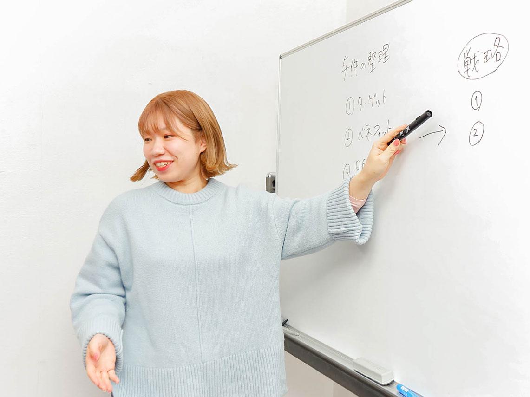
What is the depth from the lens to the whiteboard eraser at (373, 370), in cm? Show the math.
Edge pixels: (352, 362), (393, 381)
Physical size across the view ~ 9.3 cm
Size in the image = sqrt((393 - 352)**2 + (381 - 362)**2) = 45 px
Focal length ~ 470 px
Distance = focal length * physical size / size in the image = 470 * 9.3 / 45 = 97.1 cm
